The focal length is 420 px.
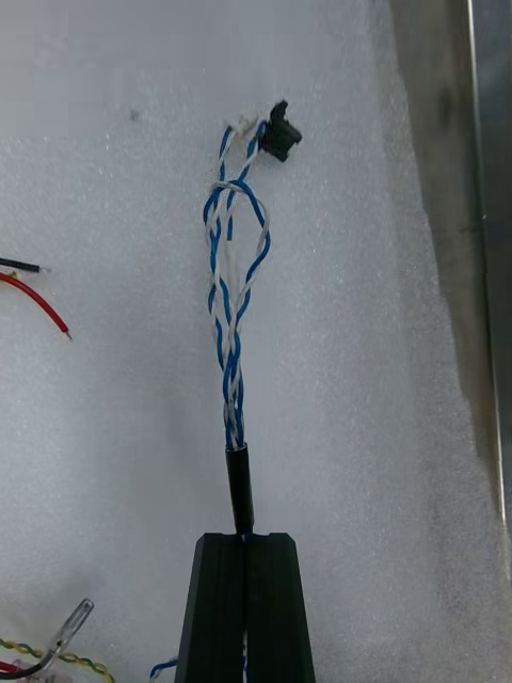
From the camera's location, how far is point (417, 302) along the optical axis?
13.4 cm

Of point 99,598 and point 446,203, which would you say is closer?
point 446,203

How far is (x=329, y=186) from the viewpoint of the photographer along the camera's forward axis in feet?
0.401

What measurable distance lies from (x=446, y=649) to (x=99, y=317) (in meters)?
0.194

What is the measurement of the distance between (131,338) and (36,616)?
0.110 meters

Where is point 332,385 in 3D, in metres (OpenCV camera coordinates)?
(0.028, 0.015, 0.138)

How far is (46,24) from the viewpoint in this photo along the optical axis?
0.345ft

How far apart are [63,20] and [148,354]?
0.090 m

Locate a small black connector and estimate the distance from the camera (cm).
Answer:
(282, 131), 11.3 cm

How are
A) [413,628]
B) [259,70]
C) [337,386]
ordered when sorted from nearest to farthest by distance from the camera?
1. [259,70]
2. [337,386]
3. [413,628]

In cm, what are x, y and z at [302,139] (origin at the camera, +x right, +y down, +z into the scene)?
(1.6, -5.7, 11.8)

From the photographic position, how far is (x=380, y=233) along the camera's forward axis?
127 millimetres

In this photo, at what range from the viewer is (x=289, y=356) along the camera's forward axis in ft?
0.440

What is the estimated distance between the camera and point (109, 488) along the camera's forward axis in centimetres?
14.0

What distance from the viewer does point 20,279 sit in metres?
0.120

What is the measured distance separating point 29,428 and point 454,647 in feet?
0.628

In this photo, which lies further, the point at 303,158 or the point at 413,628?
the point at 413,628

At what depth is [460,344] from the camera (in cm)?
13.4
